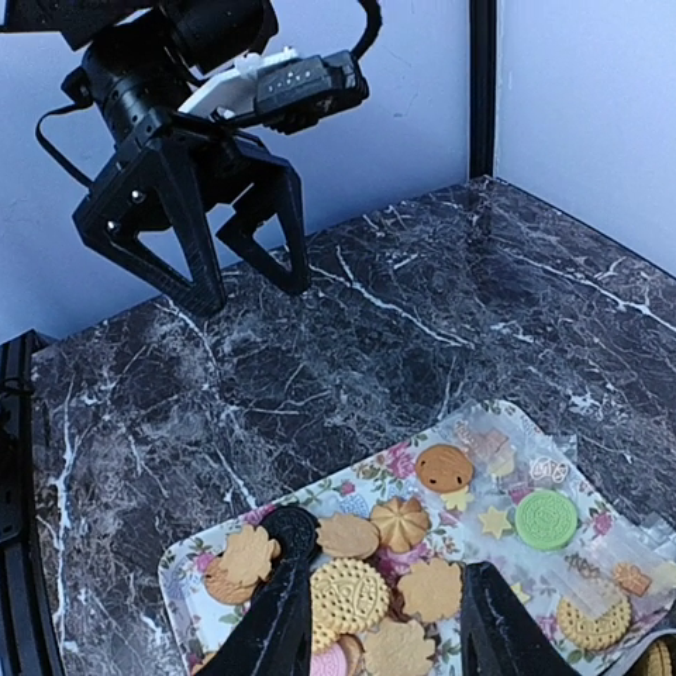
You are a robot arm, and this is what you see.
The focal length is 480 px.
With respect to the green round cookie seen at <547, 514>, the floral tray seen at <203, 623> is positioned to the left in the frame.
With respect to the fingertips, the tan cookie seen at <431, 587> shows up on the right side of the frame.
Considering only the image's vertical axis, the way the floral tray seen at <203, 623> lies from the green round cookie seen at <547, 514> is down.
best vertical move in the frame to get away from the tan cookie seen at <431, 587>: up
